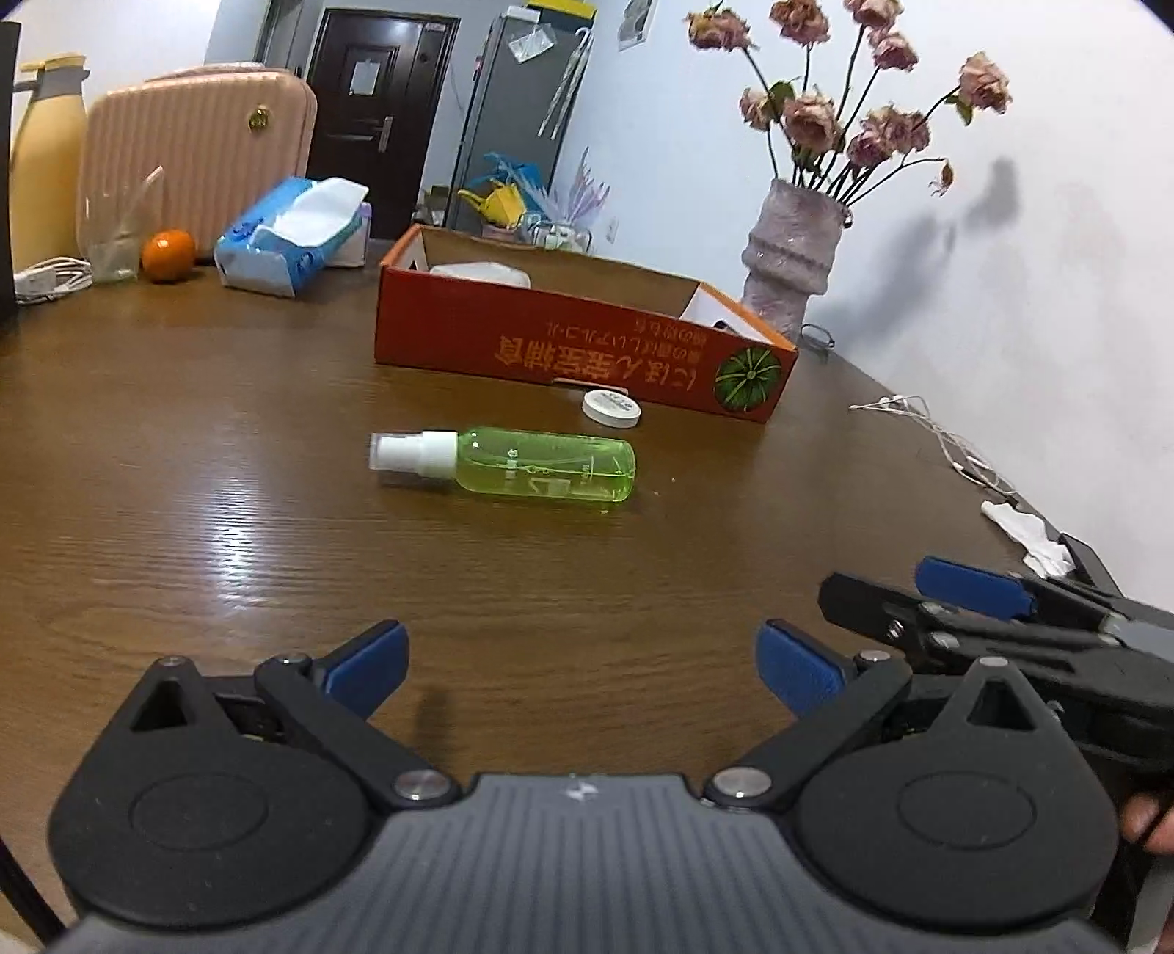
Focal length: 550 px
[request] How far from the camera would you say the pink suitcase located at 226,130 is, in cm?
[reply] 41.0 centimetres.
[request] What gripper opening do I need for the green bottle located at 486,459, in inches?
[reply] 1.2 inches.
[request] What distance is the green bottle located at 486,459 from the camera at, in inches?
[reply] 9.9 inches.
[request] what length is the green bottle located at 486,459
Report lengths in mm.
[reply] 129 millimetres.
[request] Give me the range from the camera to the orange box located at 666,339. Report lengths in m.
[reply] 0.389 metres.
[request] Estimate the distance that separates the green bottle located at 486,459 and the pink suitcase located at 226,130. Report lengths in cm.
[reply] 54.5 centimetres.
